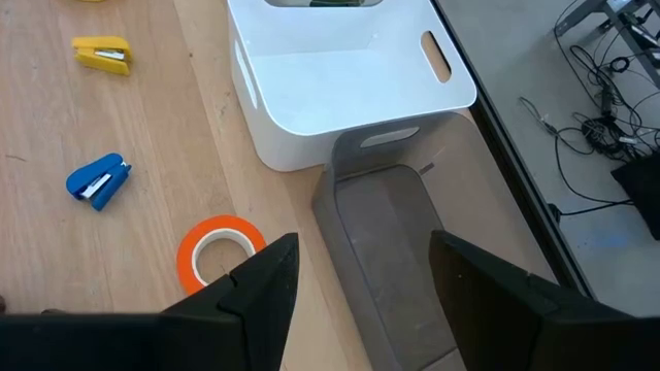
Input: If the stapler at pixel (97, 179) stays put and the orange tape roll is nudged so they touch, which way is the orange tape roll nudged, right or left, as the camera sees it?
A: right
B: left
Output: B: left
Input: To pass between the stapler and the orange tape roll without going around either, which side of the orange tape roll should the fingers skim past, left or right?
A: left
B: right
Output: A: left
